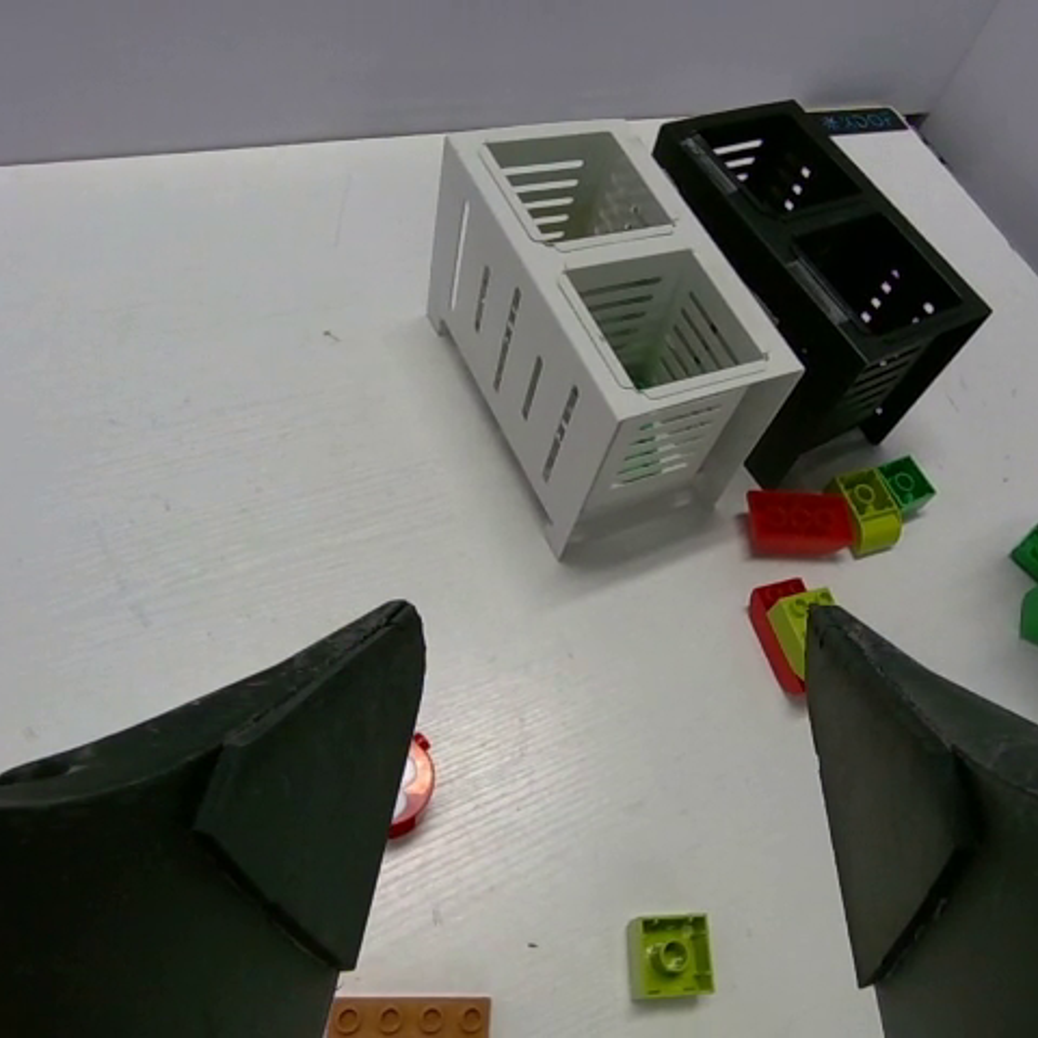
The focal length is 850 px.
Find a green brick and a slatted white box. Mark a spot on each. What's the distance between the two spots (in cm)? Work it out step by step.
Green brick: pixel (669, 946), depth ≈ 37.2 cm
Slatted white box: pixel (574, 280), depth ≈ 40.7 cm
Offset across the image ≈ 30.6 cm
Depth offset = 40.7 - 37.2 = 3.5 cm
Total distance = √(offset across the image² + depth offset²) = √(30.6² + 3.5²) = 30.8 cm
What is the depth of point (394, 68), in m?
0.561
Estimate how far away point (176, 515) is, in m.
0.424
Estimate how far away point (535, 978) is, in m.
0.365
